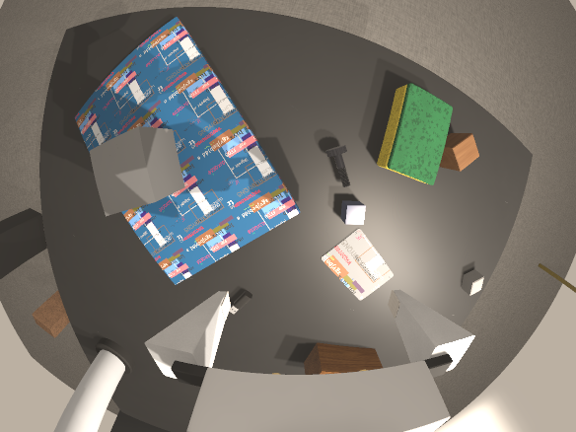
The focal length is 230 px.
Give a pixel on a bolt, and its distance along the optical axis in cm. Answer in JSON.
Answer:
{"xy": [339, 163], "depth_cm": 20.1}

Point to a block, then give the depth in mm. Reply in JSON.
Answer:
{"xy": [459, 151], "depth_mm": 174}

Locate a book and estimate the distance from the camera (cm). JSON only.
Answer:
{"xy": [206, 149], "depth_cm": 19.1}

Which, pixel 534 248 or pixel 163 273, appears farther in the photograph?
pixel 534 248

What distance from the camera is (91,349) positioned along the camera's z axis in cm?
30.7

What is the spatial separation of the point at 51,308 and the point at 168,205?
1292mm

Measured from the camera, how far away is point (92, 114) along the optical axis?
170 millimetres

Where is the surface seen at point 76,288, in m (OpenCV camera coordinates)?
(-0.365, 0.123, 0.256)

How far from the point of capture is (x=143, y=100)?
172 mm

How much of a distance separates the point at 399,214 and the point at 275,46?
0.22 m

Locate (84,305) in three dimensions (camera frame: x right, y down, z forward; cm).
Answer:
(-36.4, 15.7, 26.6)

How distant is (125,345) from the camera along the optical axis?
29.3 cm

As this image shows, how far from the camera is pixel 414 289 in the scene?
265 mm

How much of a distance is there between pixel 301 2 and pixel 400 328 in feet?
4.07

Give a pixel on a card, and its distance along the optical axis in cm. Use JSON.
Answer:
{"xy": [358, 264], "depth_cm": 24.8}

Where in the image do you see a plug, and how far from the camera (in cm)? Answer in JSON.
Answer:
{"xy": [241, 301], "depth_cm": 24.7}

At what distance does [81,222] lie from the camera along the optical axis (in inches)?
8.75

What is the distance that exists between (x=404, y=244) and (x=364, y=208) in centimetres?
8.4

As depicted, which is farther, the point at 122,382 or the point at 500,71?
the point at 500,71

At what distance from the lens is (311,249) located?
0.24m

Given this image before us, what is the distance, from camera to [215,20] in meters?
0.16

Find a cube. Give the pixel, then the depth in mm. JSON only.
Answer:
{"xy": [353, 212], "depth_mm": 210}

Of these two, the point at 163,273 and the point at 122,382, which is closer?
the point at 163,273
